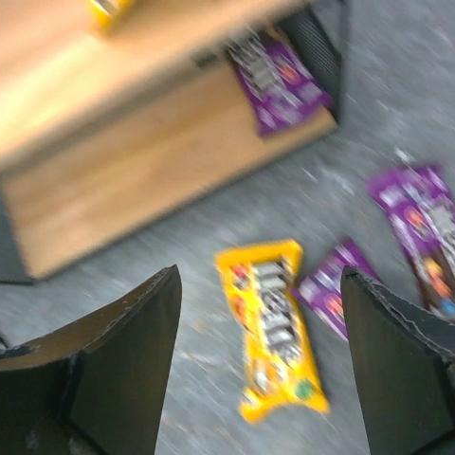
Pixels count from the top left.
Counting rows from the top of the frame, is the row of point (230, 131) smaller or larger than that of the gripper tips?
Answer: smaller
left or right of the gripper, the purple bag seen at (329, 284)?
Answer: right
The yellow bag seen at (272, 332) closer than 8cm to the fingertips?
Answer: no
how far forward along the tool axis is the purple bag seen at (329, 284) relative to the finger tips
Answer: about 8.0cm
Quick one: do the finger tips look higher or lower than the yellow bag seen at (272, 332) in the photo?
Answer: higher
